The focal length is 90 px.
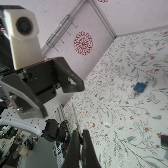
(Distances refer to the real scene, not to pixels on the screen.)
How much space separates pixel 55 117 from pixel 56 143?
0.213 m

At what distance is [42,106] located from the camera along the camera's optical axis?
0.328 ft

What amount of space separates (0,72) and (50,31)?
56.4 centimetres

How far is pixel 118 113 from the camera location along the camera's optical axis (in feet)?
1.334

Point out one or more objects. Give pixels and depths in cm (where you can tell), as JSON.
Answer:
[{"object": "small silver key", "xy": [75, 115]}, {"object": "blue padlock", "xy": [140, 87], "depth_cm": 38.8}]

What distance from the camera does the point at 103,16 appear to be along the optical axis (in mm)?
743

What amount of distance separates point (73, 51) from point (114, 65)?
345 mm

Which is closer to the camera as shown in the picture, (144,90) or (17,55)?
(17,55)

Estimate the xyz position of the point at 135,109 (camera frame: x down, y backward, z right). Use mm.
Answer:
(92, -368, 195)

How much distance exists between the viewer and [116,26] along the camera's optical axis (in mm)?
747

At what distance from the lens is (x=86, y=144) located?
74mm

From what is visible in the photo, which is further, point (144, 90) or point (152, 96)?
point (144, 90)

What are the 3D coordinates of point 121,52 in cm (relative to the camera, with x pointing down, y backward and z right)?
(-19.6, -62.3, 24.6)

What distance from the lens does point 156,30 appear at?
51.3cm

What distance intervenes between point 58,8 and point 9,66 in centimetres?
62.8

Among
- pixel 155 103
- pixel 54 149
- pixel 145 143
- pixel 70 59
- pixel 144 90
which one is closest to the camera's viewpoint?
pixel 145 143

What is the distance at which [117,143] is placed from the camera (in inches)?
13.70

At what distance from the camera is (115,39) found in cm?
76.7
